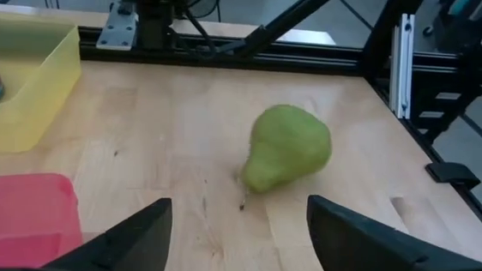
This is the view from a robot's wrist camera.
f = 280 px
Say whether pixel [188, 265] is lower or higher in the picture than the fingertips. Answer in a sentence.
Pixel [188, 265] is lower in the picture.
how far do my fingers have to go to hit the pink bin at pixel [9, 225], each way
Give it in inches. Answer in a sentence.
I can touch the pink bin at pixel [9, 225] with my fingertips by moving 6.7 inches left, 2.7 inches down and 3.4 inches forward.
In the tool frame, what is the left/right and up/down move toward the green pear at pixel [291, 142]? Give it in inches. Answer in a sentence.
In the gripper frame, pointing the fingers straight at the green pear at pixel [291, 142] calls for a shift of 2.5 inches right and 0.8 inches down.
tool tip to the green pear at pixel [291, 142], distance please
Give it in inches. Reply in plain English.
Distance from the fingertips to the green pear at pixel [291, 142]: 6.5 inches.
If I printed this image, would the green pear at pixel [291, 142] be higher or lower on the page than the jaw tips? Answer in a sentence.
In the image, the green pear at pixel [291, 142] appears higher than the jaw tips.
